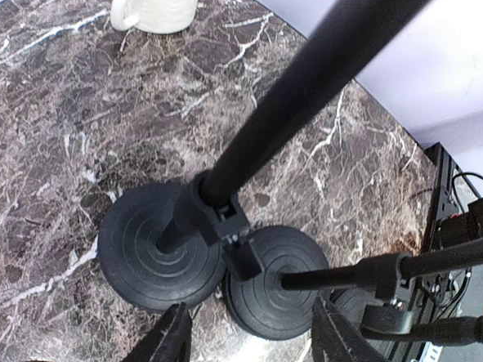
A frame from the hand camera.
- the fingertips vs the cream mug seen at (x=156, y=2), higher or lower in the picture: lower
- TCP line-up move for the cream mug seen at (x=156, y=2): left by 0.11 meters, up by 0.15 meters
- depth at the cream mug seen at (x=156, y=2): 0.28 meters
